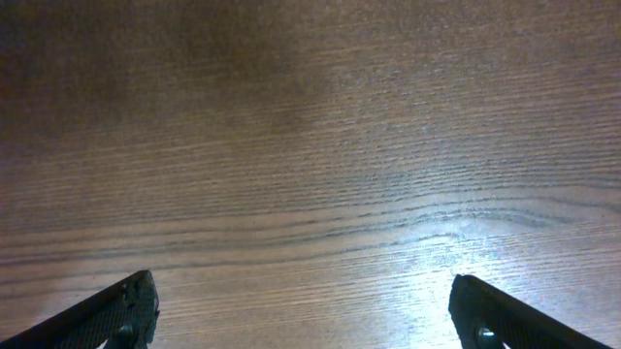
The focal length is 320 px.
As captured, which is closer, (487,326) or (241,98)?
(487,326)

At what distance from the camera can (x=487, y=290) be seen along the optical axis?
7.9cm

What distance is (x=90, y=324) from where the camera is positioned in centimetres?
6.6

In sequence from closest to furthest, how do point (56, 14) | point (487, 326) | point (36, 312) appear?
point (487, 326) → point (56, 14) → point (36, 312)

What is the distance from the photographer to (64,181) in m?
0.16

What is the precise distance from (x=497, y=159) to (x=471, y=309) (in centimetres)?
10.6

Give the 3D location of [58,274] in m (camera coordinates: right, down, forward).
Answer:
(-0.137, 0.056, 0.172)

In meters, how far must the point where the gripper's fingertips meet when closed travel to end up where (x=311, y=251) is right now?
0.08

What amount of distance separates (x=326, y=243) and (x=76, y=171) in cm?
13.6

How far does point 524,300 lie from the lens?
18.3cm

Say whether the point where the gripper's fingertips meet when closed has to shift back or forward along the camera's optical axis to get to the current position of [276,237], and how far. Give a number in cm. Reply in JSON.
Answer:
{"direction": "forward", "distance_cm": 7.6}

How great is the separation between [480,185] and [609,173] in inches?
2.75

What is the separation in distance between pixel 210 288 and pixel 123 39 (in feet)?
0.44

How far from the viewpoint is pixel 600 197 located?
0.558 ft

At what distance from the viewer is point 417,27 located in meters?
0.15

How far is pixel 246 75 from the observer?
6.00 inches

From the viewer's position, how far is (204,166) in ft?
0.53

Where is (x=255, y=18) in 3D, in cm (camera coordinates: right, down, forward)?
(-2.4, -7.3, 14.7)

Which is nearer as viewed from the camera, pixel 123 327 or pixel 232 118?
pixel 123 327

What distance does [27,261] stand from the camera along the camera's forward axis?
0.17 m

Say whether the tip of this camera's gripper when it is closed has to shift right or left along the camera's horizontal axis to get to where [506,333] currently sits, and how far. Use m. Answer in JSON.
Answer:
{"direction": "right", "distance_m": 0.045}

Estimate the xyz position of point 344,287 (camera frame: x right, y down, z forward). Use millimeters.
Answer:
(21, 65, 178)

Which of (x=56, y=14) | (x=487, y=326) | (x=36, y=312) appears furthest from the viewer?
(x=36, y=312)

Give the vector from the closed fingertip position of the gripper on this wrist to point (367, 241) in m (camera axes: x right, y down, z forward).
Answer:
(0.033, 0.003, 0.077)

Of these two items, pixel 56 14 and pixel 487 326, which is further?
pixel 56 14

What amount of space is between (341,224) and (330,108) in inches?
2.43

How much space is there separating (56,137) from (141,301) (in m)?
0.12
